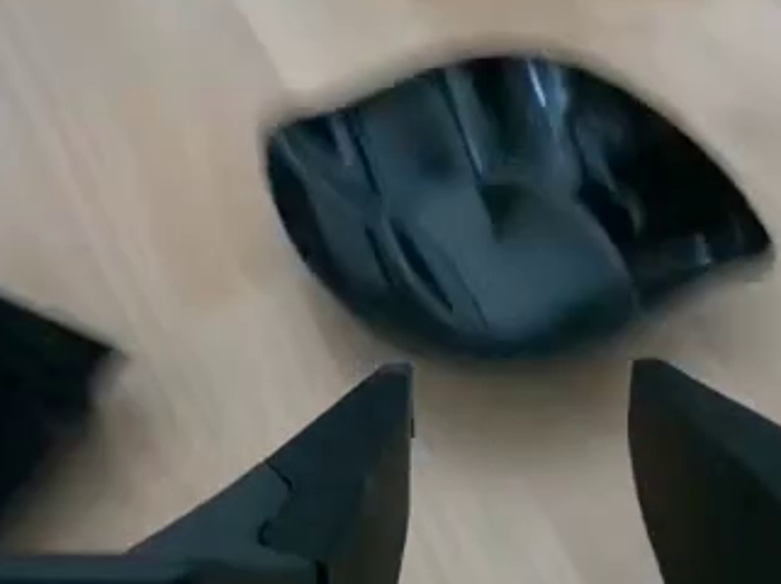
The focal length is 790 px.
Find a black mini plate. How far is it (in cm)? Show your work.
Location: (507, 208)
Edges: (320, 279), (685, 137)
Apparent span = sqrt((685 - 320)**2 + (279 - 137)**2) = 392 px
Physical span ~ 8.3 cm
Distance from the camera = focal length * physical span / apparent span = 790 * 8.3 / 392 = 16.7 cm
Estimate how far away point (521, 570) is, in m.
0.134
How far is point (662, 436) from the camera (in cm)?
9.0
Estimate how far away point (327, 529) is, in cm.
6.2
